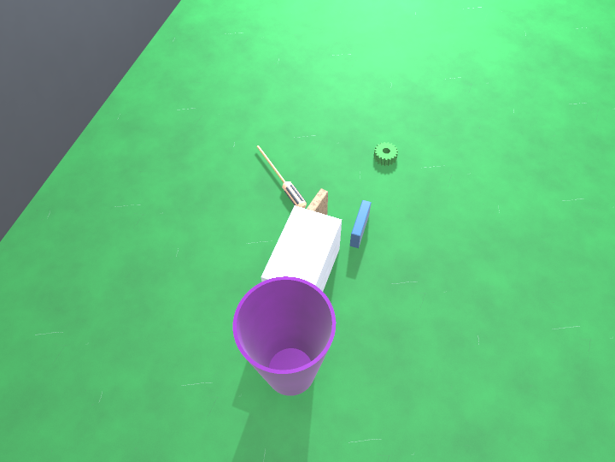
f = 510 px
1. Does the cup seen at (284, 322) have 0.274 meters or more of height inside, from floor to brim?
No
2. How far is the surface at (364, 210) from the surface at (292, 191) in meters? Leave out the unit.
0.100
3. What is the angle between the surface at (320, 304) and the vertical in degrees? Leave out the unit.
8
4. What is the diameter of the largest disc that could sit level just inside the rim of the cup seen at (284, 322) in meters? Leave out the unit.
0.081
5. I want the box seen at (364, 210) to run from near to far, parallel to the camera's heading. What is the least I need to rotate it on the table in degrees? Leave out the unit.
19
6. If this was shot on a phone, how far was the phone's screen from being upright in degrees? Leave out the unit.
58
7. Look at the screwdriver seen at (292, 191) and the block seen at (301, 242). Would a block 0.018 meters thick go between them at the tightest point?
Yes
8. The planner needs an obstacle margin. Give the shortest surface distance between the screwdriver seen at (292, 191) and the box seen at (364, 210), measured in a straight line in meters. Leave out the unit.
0.069
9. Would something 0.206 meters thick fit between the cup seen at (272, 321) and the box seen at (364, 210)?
No
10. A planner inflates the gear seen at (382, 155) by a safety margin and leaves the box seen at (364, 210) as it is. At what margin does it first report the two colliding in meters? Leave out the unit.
0.084
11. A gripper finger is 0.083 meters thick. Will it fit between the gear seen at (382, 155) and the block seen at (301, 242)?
Yes
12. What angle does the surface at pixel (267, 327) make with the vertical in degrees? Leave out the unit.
7
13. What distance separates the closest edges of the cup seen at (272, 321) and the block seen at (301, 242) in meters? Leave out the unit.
0.028
